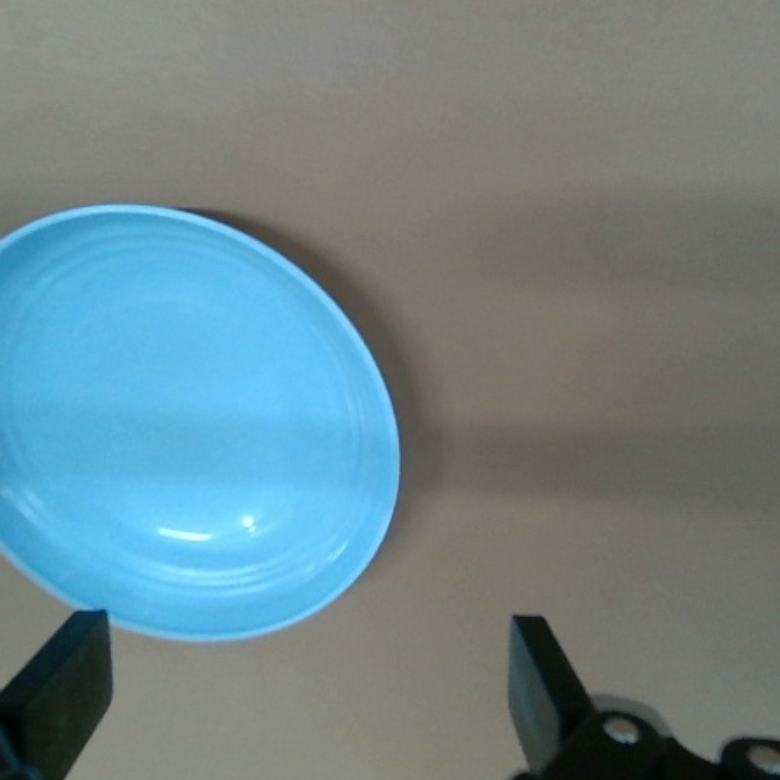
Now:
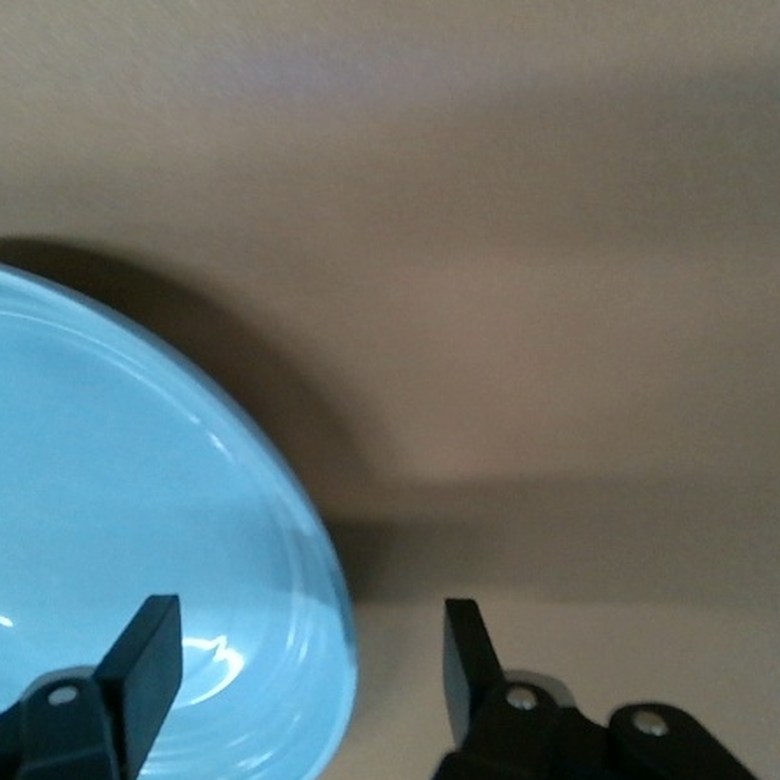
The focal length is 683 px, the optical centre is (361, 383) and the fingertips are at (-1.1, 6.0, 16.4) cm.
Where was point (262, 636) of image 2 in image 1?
[326, 510]
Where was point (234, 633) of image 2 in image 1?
[305, 503]
